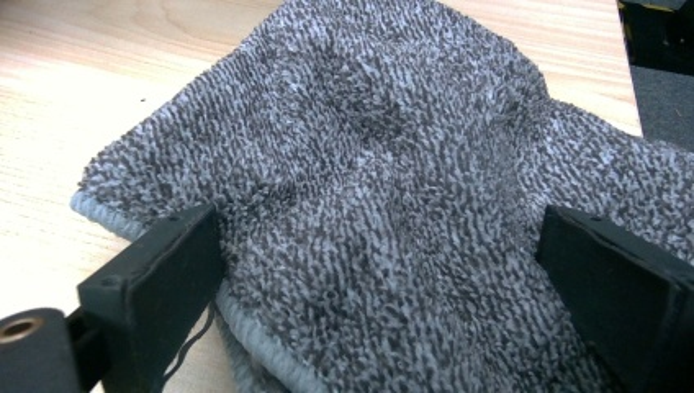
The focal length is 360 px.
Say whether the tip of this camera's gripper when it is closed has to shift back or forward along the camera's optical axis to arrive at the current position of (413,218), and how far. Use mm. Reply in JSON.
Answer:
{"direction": "back", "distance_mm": 27}

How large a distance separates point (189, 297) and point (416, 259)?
0.048 m

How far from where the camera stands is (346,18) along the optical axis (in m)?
0.111

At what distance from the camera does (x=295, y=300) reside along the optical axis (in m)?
0.072

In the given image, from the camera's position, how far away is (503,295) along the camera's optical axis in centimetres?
8.0

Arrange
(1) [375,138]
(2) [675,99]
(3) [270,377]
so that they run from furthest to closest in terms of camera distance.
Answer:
(2) [675,99], (1) [375,138], (3) [270,377]

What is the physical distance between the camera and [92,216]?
0.082 m

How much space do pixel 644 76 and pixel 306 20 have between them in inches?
52.65

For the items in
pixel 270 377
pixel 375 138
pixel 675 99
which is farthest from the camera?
pixel 675 99

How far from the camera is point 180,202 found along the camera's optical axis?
85 mm

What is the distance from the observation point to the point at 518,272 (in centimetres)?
8.2

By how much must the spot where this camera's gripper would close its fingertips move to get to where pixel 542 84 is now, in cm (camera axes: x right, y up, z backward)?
(5.4, 4.3, -0.1)

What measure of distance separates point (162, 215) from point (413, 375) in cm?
6.5

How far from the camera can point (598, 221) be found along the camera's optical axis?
0.253ft

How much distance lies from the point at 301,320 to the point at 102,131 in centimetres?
11.3

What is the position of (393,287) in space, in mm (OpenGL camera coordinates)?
(10, -19, -74)

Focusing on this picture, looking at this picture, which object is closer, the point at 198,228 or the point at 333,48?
the point at 198,228

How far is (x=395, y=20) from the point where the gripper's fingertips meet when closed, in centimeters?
6.3

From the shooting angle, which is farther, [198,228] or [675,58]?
[675,58]

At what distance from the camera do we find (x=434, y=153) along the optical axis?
0.295ft

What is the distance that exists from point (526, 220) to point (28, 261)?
143 millimetres

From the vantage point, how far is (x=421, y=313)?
0.241 ft

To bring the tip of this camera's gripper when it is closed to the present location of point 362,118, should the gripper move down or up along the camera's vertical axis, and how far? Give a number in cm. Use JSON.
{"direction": "up", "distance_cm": 2.8}

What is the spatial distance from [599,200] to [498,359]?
0.169 feet

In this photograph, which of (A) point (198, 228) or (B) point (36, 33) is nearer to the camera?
(A) point (198, 228)

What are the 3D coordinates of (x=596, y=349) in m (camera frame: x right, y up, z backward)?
(0.051, -0.031, -0.071)

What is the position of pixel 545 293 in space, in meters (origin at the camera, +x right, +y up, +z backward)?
(0.046, -0.022, -0.081)
